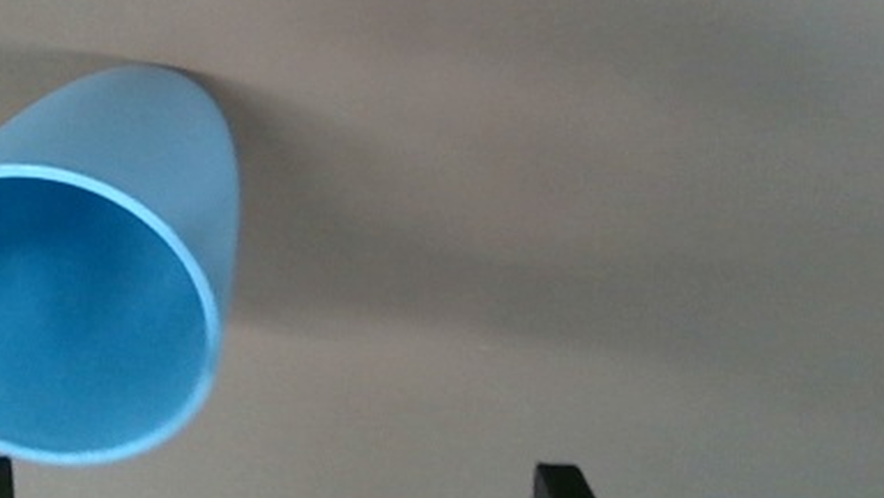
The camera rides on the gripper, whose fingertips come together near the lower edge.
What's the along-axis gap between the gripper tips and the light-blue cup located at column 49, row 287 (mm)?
92 millimetres along the approach axis.
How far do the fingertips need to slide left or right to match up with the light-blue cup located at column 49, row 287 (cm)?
7.1 centimetres to the left.
